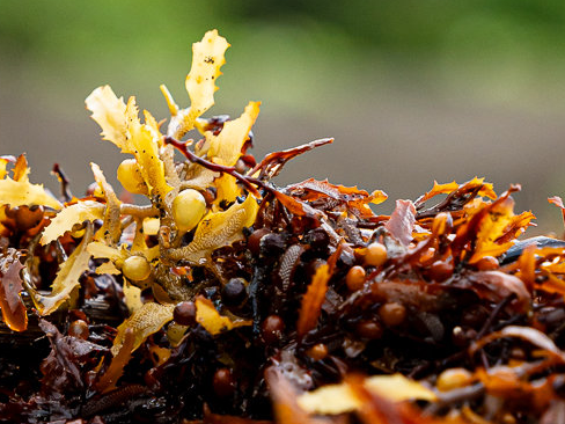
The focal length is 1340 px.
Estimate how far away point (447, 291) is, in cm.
30.3
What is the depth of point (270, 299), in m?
0.314
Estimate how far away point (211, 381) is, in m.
0.316
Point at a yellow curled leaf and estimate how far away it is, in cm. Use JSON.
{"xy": [353, 394], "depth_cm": 25.2}
